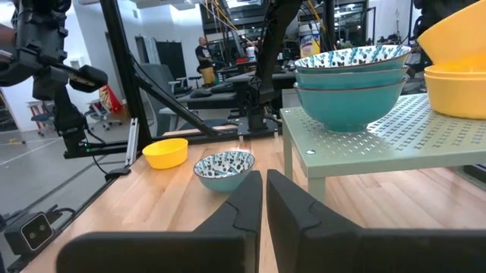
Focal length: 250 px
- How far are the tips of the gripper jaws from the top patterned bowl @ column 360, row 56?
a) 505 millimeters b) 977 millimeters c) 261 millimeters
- c) 261 millimeters
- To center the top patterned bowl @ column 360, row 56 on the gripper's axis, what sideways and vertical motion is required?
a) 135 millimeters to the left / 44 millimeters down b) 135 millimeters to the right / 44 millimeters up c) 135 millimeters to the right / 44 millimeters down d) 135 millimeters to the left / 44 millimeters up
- b) 135 millimeters to the right / 44 millimeters up
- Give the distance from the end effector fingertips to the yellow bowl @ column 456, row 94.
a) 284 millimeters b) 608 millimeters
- a) 284 millimeters
